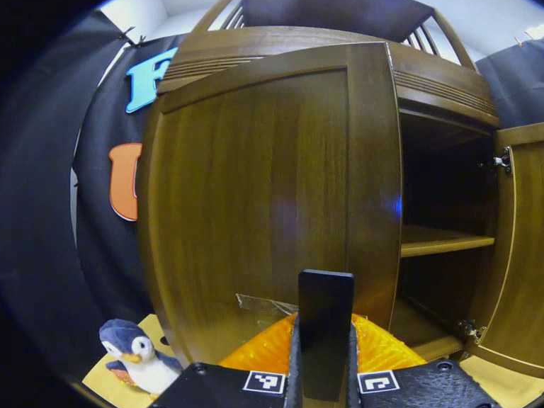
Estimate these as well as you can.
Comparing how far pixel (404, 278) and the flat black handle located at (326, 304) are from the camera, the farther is pixel (404, 278).
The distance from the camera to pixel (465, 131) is 24.5 centimeters.
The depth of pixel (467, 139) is 27.4 centimeters.
